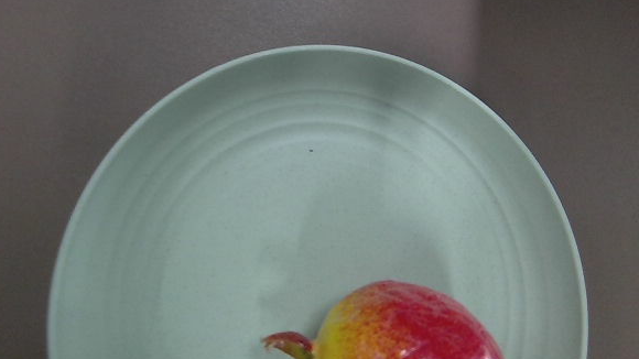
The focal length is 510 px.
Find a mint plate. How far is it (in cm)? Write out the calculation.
Position in the image: (263, 216)
Edges: (73, 213), (565, 213)
Span in the image = 565 - 73 = 492 px
True span ~ 21.6 cm
Distance = focal length * true span / span in the image = 510 * 21.6 / 492 = 22.4 cm
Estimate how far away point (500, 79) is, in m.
0.272
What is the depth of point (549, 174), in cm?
26.8
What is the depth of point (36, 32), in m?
0.238
